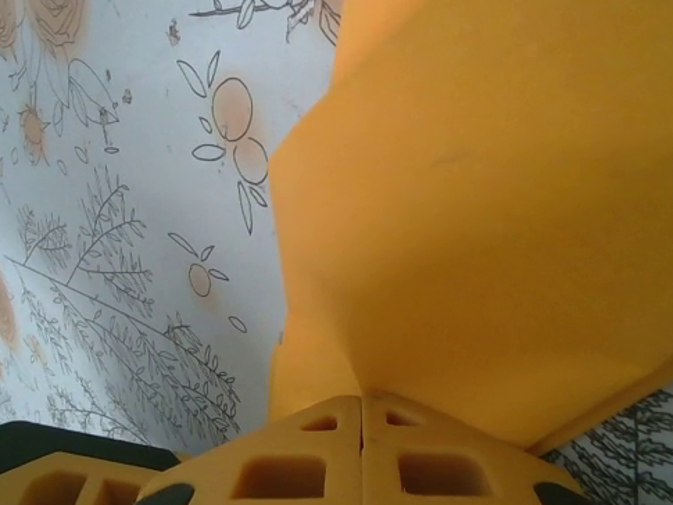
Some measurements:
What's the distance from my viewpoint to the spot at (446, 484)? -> It's 0.075 m away.
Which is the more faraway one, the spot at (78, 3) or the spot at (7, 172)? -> That would be the spot at (7, 172).
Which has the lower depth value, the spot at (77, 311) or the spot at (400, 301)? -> The spot at (400, 301), by the look of it.
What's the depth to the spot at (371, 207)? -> About 0.077 m.
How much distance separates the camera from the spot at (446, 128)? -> 0.066 m, roughly.
